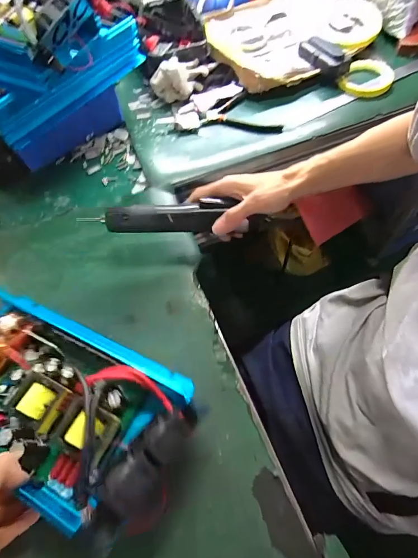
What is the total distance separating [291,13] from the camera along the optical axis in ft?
2.25

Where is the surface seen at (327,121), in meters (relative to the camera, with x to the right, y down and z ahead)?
(0.207, -0.275, 0.574)

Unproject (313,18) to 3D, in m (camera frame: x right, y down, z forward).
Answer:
(0.208, -0.517, 0.651)

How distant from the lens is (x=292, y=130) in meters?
0.57

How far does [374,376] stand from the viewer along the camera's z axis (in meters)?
0.39

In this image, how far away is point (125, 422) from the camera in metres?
0.34

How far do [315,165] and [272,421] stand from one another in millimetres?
372

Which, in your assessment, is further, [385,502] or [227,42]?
[227,42]

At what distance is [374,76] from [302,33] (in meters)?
0.17

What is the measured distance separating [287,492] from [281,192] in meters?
0.32

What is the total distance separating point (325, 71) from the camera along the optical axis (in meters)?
0.59

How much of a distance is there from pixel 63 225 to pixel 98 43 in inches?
10.66

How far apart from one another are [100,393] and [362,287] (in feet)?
1.25

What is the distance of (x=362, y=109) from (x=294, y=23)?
0.27 metres

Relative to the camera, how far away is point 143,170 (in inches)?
21.30

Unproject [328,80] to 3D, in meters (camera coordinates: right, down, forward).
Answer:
(0.217, -0.359, 0.593)

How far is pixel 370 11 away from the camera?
613 mm

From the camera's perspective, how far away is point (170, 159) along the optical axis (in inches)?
22.08

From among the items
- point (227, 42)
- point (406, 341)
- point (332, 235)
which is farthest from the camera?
point (332, 235)

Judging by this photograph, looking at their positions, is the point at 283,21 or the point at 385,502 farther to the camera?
the point at 283,21

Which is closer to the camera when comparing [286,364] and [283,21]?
[286,364]

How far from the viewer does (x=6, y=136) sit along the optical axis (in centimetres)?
45.7

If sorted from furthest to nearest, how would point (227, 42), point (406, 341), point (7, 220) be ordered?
point (227, 42) > point (7, 220) > point (406, 341)
